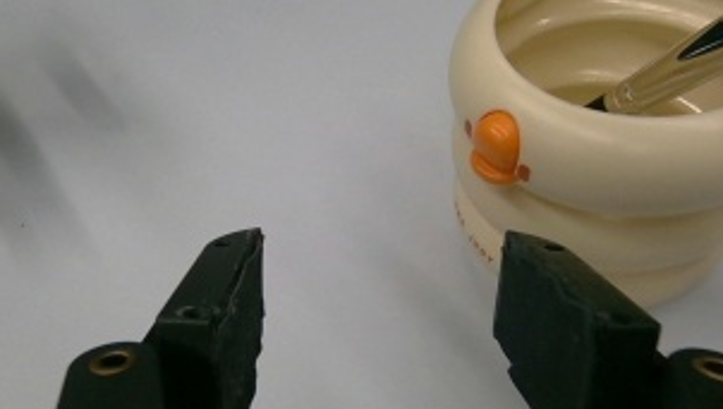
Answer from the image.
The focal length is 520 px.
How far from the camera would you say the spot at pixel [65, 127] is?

About 0.332 m from the camera.

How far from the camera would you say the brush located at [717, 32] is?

About 0.150 m from the camera.

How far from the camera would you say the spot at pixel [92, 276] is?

About 0.260 m from the camera.

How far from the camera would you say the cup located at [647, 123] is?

About 0.132 m from the camera.

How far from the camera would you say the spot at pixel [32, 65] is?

About 0.381 m from the camera.

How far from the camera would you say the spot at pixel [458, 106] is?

About 0.163 m from the camera.

